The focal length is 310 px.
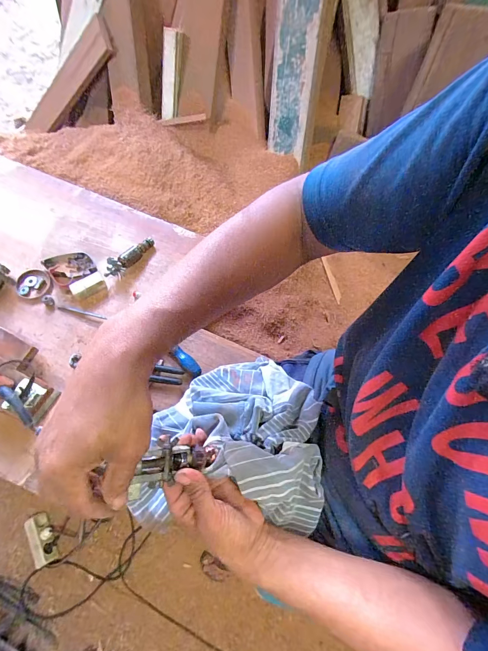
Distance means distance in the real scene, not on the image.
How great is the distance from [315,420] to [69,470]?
0.296 m

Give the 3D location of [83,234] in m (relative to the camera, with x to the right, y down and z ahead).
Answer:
(-0.390, -0.221, 0.755)

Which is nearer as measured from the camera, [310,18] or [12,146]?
[310,18]

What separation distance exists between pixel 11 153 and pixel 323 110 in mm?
1049

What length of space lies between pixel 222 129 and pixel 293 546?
1095mm

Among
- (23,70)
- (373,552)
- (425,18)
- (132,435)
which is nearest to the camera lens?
(132,435)

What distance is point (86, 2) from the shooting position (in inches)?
36.43

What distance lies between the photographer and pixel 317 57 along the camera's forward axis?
2.930ft

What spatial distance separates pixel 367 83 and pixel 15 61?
2267 millimetres

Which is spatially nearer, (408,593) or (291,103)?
(408,593)

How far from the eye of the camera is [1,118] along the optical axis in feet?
5.883

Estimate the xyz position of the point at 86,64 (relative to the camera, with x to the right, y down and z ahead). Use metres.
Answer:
(-0.524, -0.866, 1.032)

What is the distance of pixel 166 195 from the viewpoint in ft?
2.840

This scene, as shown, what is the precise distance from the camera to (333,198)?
0.911ft

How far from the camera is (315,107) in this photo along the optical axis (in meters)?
1.048

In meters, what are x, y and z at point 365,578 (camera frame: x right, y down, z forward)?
(0.125, 0.260, 0.319)

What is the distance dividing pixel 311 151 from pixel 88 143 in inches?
27.93

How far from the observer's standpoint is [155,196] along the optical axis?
85.2 cm

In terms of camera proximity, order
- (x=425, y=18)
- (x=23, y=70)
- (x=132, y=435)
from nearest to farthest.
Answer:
(x=132, y=435)
(x=425, y=18)
(x=23, y=70)

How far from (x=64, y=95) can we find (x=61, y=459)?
146.5cm

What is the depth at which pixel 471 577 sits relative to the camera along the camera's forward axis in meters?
0.241

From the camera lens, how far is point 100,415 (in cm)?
22.8

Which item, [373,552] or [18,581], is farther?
[18,581]
